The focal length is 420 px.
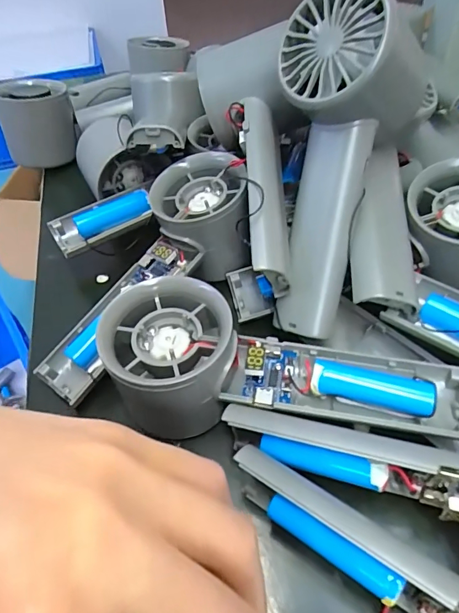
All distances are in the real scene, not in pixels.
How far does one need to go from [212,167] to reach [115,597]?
219 millimetres

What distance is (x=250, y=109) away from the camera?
22.9cm

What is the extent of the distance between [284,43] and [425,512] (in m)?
0.21

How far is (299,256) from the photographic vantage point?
212 millimetres

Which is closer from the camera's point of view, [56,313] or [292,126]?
[292,126]

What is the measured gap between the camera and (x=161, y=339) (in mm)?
187

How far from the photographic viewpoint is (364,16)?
17.6 cm

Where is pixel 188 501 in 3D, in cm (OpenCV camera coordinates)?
(-1.1, 5.5, 11.8)

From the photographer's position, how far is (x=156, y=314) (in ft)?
0.64

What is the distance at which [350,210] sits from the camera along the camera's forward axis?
0.676ft

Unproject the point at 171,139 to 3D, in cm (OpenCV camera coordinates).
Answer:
(-3.3, -9.5, 23.9)

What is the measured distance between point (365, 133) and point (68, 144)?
1.002 feet

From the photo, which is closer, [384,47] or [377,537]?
[377,537]

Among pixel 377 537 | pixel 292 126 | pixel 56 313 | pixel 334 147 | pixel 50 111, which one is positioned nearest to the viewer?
pixel 377 537

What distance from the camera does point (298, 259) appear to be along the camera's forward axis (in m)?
0.21

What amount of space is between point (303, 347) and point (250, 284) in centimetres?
6.9

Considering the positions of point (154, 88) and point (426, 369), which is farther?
point (154, 88)

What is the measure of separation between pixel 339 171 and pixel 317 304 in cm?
6.5

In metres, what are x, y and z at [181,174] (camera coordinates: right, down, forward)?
(-0.029, -0.080, 0.256)

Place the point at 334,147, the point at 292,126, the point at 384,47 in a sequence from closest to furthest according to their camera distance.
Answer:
the point at 384,47 < the point at 334,147 < the point at 292,126

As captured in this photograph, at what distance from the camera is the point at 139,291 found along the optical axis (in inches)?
7.76

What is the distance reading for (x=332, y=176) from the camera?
0.21 m

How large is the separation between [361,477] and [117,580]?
10.3cm
